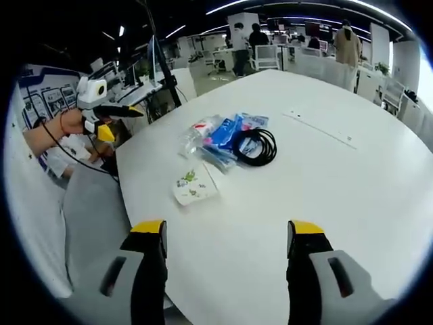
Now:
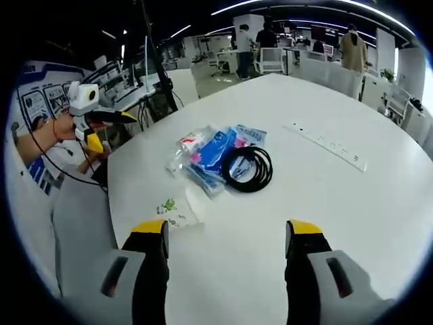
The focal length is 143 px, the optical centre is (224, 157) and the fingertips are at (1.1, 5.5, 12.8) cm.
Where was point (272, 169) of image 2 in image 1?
[276, 147]
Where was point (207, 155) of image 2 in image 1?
[218, 137]
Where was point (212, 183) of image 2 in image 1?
[224, 160]
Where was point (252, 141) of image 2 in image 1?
[256, 125]
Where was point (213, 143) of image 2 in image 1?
[222, 128]
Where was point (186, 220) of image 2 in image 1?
[206, 189]
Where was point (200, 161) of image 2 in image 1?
[213, 142]
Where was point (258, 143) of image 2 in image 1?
[262, 127]
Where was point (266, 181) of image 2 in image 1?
[272, 156]
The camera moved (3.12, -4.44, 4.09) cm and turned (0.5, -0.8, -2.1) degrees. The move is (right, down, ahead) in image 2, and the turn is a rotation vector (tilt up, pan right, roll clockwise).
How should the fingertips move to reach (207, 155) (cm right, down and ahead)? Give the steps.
In image 1: (218, 137)
Lens distortion: small
Corrected for the turn = (218, 137) rotated by (-0.5, 0.8, 2.1) degrees = (221, 138)
Shift in y = 138 - 155 = -17 px
Pixels from centre = 138 - 157 = -19 px
Depth = (focal length * move down - pixels from centre * move ahead) / shift = (143 * (-4.44) - (-19) * 4.09) / (-17) = (-634.92 - (-77.71)) / (-17) = -557.21 / (-17) = 32.8 cm
Right of the camera = (x - centre x) * depth / focal length = (207 - 224) * 32.8 / 143 = -3.9 cm
Down from the camera = (y - centre y) * depth / focal length = (155 - 157) * 32.8 / 143 = -0.5 cm
From the fingertips = (right, down, depth) - fingertips = (-3.9, -0.5, 32.8) - (1.1, 5.5, 12.8) = (-5.0, -6.0, 20.0) cm
If I closed now, would that point be between the fingertips? no
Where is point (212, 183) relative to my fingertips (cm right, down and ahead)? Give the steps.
In image 1: (224, 160)
Lens distortion: small
Corrected for the turn = (224, 160) rotated by (-0.5, 0.8, 2.1) degrees = (226, 161)
Shift in y = 161 - 183 = -22 px
Pixels from centre = 161 - 157 = 4 px
Depth = (focal length * move down - pixels from centre * move ahead) / shift = (143 * (-4.44) - 4 * 4.09) / (-22) = (-634.92 - 16.36) / (-22) = -651.28 / (-22) = 29.6 cm
Right of the camera = (x - centre x) * depth / focal length = (212 - 224) * 29.6 / 143 = -2.5 cm
Down from the camera = (y - centre y) * depth / focal length = (183 - 157) * 29.6 / 143 = 5.4 cm
From the fingertips = (right, down, depth) - fingertips = (-2.5, 5.4, 29.6) - (1.1, 5.5, 12.8) = (-3.6, -0.1, 16.8) cm
If I closed now, would that point be between the fingertips? no
